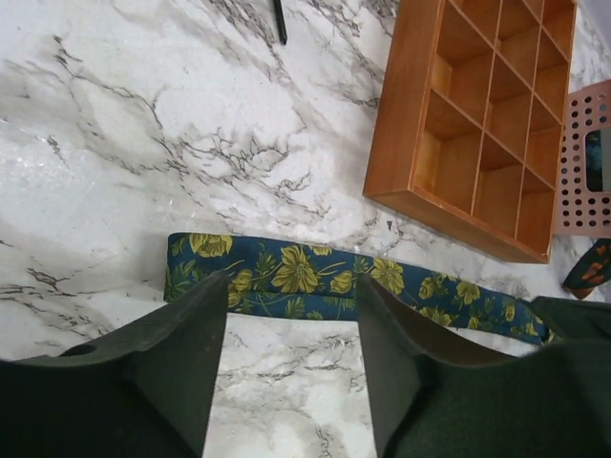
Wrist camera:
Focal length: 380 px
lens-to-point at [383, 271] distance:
30.9 cm
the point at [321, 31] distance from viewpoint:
29.3 cm
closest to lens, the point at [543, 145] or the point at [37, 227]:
The point at [37, 227]
